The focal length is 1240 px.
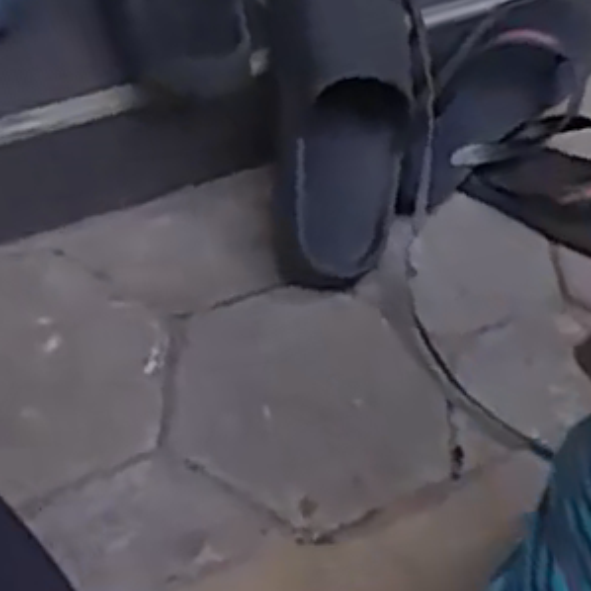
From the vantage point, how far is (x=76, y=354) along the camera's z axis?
0.884 m

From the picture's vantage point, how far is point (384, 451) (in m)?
0.868

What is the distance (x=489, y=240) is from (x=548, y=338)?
0.335 feet

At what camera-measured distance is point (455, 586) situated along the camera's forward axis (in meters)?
0.796

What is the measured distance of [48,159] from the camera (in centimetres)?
90.1

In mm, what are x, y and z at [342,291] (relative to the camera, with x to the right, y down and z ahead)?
(36, -3, 947)

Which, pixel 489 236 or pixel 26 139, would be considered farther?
pixel 489 236

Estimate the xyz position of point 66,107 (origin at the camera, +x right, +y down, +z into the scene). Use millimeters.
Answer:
(-166, -136, 885)

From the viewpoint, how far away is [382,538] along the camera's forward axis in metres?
0.823

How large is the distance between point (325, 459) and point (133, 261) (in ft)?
0.724

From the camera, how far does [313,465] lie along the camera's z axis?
0.854 meters

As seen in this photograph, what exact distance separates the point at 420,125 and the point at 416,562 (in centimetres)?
34.1

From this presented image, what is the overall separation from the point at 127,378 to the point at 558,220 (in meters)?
0.372

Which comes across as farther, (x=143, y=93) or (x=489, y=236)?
(x=489, y=236)

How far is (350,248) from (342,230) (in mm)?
15

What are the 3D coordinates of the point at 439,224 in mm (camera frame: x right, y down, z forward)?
(115, -57, 990)

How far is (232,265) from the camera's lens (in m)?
0.957

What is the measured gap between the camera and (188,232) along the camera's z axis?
38.17 inches

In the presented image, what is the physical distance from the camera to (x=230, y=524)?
81.5 centimetres

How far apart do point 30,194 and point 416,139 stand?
0.298 meters

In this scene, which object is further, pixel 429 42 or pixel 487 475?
pixel 429 42
